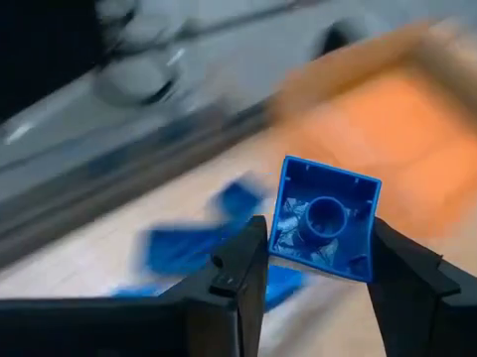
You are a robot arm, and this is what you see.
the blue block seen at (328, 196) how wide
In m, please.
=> Best guess: 0.029 metres.
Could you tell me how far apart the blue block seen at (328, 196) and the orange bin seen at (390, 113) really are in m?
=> 0.303 metres or so.
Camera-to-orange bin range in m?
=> 0.372 metres, roughly.
